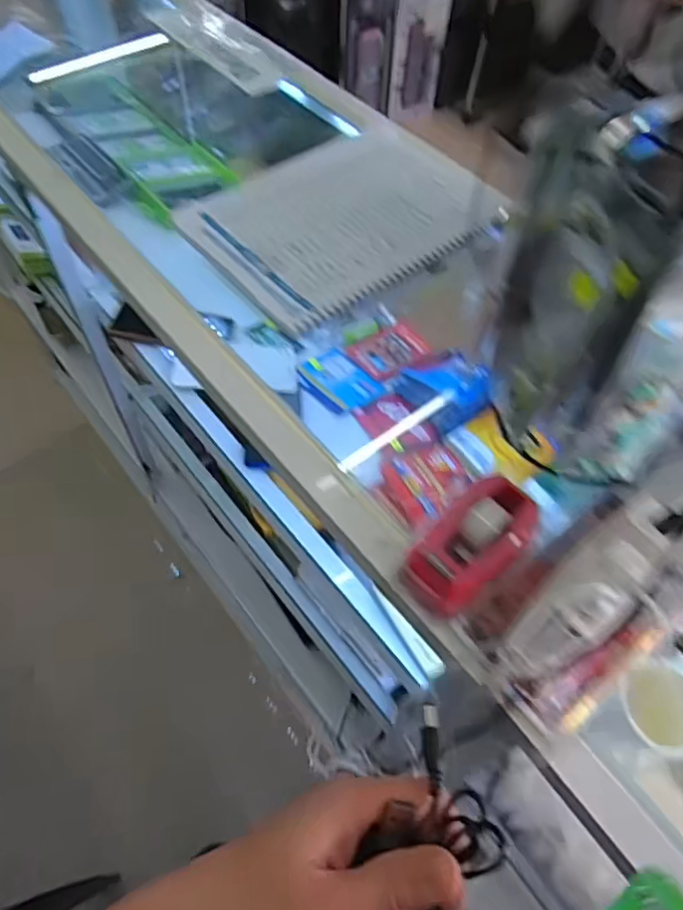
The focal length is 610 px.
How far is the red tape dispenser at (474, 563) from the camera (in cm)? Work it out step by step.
Endpoints: (416, 600), (524, 493)
Physical size: about 10.3 cm
Size in the image = sqrt((524 - 416)^2 + (600 - 493)^2) = 152 px
Distance = focal length * physical size / size in the image = 610 * 10.3 / 152 = 41.3 cm
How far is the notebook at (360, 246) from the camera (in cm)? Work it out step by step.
Endpoints: (175, 223), (504, 202)
Physical size: about 34.6 cm
Size in the image = sqrt((504 - 175)^2 + (223 - 202)^2) = 330 px
Distance = focal length * physical size / size in the image = 610 * 34.6 / 330 = 64.0 cm
